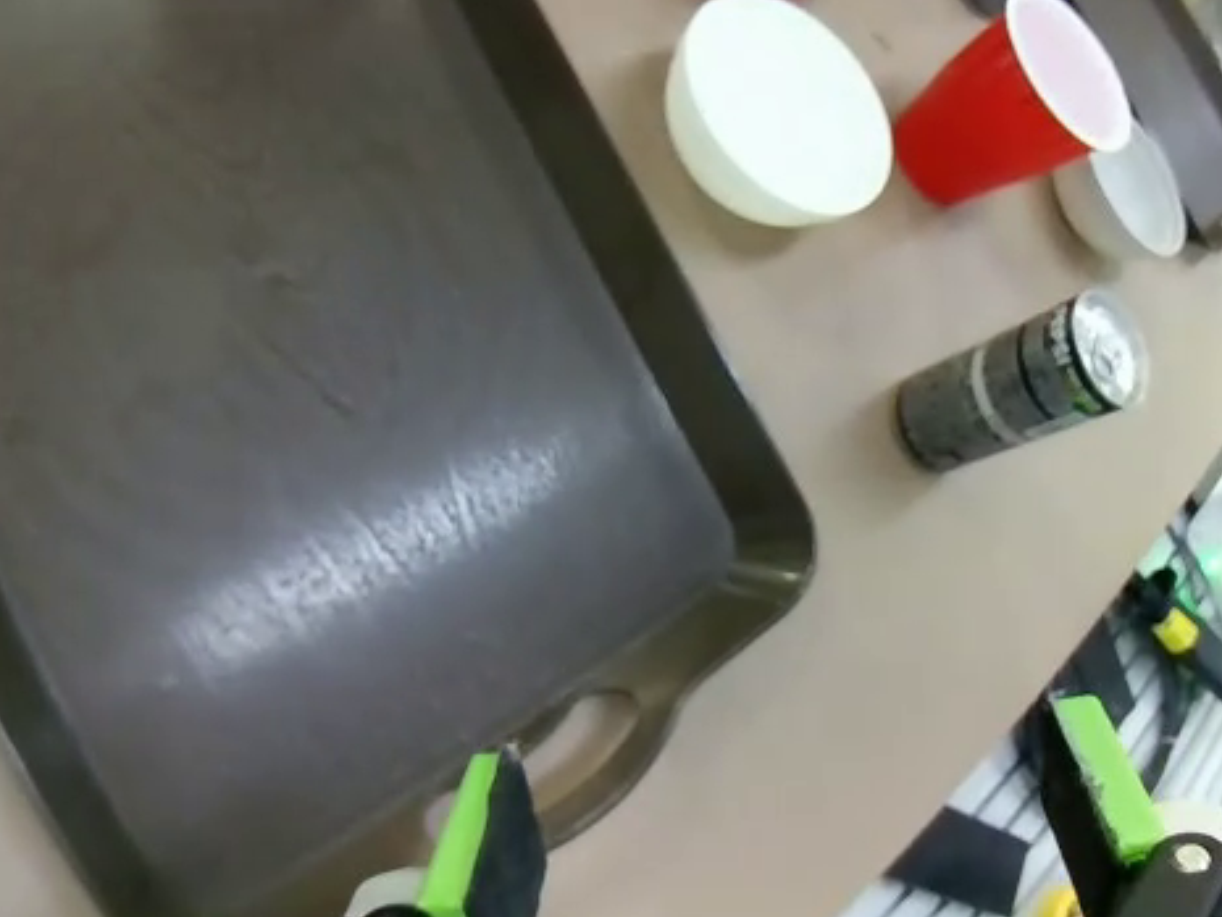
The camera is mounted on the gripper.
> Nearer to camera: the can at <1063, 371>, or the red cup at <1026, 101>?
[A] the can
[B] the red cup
A
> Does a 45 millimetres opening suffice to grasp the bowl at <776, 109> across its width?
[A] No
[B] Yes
A
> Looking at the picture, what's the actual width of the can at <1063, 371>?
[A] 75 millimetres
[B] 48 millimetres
B
